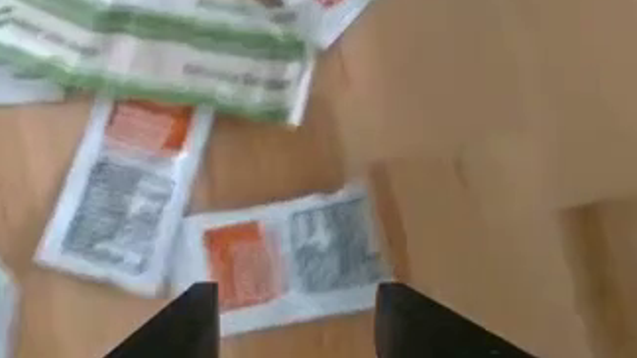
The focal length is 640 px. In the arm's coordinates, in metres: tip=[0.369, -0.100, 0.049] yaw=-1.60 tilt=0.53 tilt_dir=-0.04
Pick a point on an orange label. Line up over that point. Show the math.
Orange label: pixel (240, 252)
Spot straight below the gripper: (288, 306)
Gap right in the picture: about -0.012 m
Gap up in the picture: about 0.014 m
Picture right, in the arm's axes = (cos(yaw), sin(yaw)) = (cos(-1.60), sin(-1.60)) = (-0.029, -1.000)
Picture up, in the arm's axes = (-sin(yaw), cos(yaw)) = (1.000, -0.029)
Move = gap right * picture right + gap up * picture up = -0.012 * (-0.029, -1.000) + 0.014 * (1.000, -0.029) = (0.014, 0.012) m
Goal = tip + move = (0.369, -0.100) + (0.014, 0.012) = (0.383, -0.088) m
Distance to move = sqrt(0.014^2 + 0.012^2) = 0.018 m
Lined up before the move (within 0.02 m)? 0.018 < 0.02, so yes
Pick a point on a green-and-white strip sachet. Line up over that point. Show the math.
Green-and-white strip sachet: pixel (162, 42)
Spot straight below the gripper: (288, 306)
Gap right in the picture: about -0.033 m
Gap up in the picture: about 0.068 m
Picture right, in the arm's axes = (cos(yaw), sin(yaw)) = (cos(-1.60), sin(-1.60)) = (-0.029, -1.000)
Picture up, in the arm's axes = (-sin(yaw), cos(yaw)) = (1.000, -0.029)
Move = gap right * picture right + gap up * picture up = -0.033 * (-0.029, -1.000) + 0.068 * (1.000, -0.029) = (0.069, 0.031) m
Goal = tip + move = (0.369, -0.100) + (0.069, 0.031) = (0.438, -0.069) m
Distance to move = sqrt(0.069^2 + 0.031^2) = 0.076 m
Lined up before the move (within 0.02 m)? 0.076 >= 0.02, so no
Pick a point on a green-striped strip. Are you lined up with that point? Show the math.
Green-striped strip: pixel (215, 38)
Spot straight below the gripper: (288, 306)
Gap right in the picture: about -0.019 m
Gap up in the picture: about 0.069 m
Picture right, in the arm's axes = (cos(yaw), sin(yaw)) = (cos(-1.60), sin(-1.60)) = (-0.029, -1.000)
Picture up, in the arm's axes = (-sin(yaw), cos(yaw)) = (1.000, -0.029)
Move = gap right * picture right + gap up * picture up = -0.019 * (-0.029, -1.000) + 0.069 * (1.000, -0.029) = (0.070, 0.017) m
Goal = tip + move = (0.369, -0.100) + (0.070, 0.017) = (0.439, -0.083) m
Distance to move = sqrt(0.070^2 + 0.017^2) = 0.072 m
Lined up (within 0.02 m)? 0.072 >= 0.02, so no
